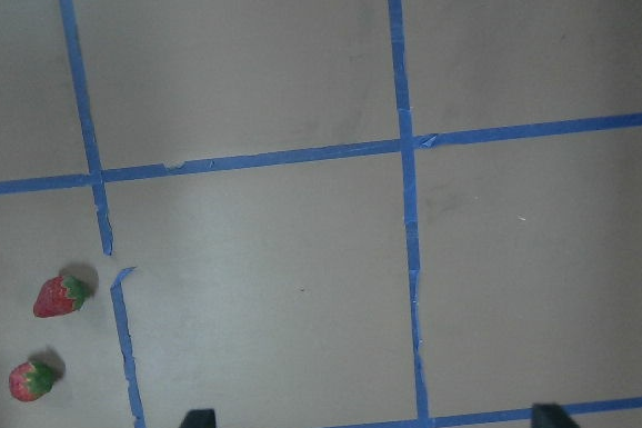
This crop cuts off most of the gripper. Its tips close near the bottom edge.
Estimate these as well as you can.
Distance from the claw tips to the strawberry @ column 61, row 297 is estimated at 321 mm.
